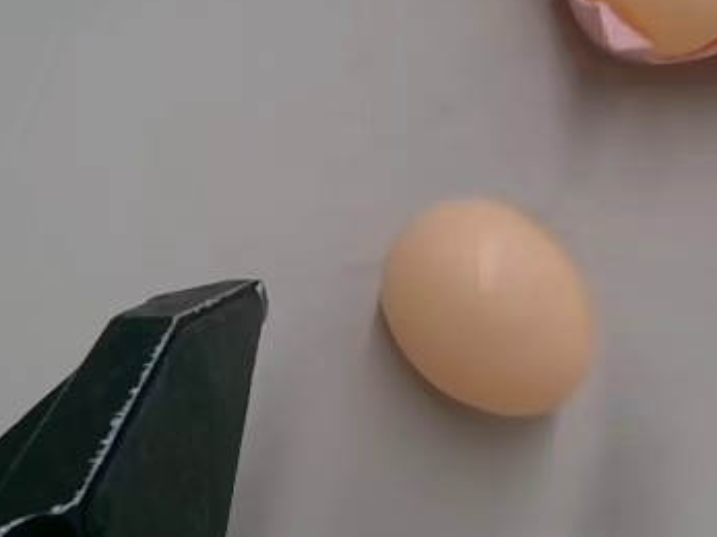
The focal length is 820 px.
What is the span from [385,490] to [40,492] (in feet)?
0.31

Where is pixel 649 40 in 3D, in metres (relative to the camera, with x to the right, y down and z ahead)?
(0.068, -0.053, 0.182)

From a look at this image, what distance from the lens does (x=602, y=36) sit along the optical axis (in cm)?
18.6

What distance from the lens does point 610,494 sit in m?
0.16

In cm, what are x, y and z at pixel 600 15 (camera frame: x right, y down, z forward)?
(5.6, -5.9, 18.4)

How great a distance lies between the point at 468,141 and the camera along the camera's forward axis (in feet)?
0.60

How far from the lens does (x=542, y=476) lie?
0.511ft

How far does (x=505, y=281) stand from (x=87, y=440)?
3.77 inches

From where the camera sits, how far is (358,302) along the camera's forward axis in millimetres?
160

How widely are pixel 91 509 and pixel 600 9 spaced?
6.43 inches

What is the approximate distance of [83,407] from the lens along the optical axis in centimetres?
6.8

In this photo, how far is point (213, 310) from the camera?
8.7 centimetres

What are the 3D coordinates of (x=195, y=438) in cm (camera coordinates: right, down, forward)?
(-1.5, 1.6, 7.8)

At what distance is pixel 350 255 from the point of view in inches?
6.43

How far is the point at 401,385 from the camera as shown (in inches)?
6.16
